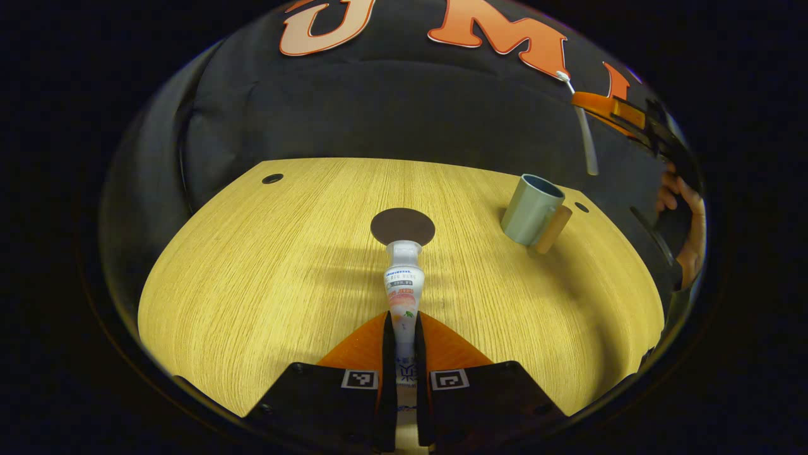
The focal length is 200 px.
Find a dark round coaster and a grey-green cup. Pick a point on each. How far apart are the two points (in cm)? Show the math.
Dark round coaster: at (399, 223), depth ≈ 32.0 cm
Grey-green cup: at (537, 198), depth ≈ 24.0 cm
Difference in the image plane ≈ 20.2 cm
Depth difference = 32.0 − 24.0 = 8.0 cm
Total distance = √(difference in the image plane² + depth difference²) = √(20.2² + 8.0²) = 21.7 cm
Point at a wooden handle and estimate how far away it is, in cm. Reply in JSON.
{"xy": [562, 215], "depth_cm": 22.6}
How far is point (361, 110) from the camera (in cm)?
40.8
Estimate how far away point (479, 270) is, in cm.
25.7
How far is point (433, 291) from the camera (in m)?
0.230
